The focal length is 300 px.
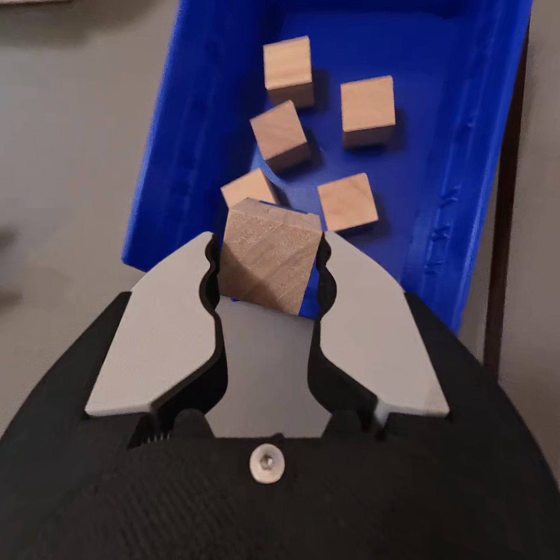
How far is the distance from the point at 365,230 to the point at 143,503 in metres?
0.251

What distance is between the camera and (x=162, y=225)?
23.1 cm

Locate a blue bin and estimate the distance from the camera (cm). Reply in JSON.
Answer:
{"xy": [180, 166], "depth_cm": 23.3}

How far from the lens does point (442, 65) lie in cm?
25.2

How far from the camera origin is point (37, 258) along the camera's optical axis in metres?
0.348

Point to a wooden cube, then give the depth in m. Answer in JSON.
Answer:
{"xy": [268, 263], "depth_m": 0.127}

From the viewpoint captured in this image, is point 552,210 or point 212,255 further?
point 552,210

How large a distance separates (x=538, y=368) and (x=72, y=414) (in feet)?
1.071

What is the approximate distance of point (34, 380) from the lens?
0.353m

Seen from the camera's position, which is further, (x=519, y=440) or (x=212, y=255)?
(x=212, y=255)

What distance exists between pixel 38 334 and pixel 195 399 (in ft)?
1.267

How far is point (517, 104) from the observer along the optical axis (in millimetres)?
262

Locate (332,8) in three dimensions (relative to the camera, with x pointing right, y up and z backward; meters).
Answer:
(0.049, 0.256, -0.263)

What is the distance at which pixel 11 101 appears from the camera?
0.351 m

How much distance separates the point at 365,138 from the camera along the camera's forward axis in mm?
247

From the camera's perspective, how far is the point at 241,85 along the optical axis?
0.904ft

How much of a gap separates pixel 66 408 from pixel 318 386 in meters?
0.055

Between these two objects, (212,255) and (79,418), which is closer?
(79,418)

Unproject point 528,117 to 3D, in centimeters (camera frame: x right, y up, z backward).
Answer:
(21.7, 14.4, -26.1)
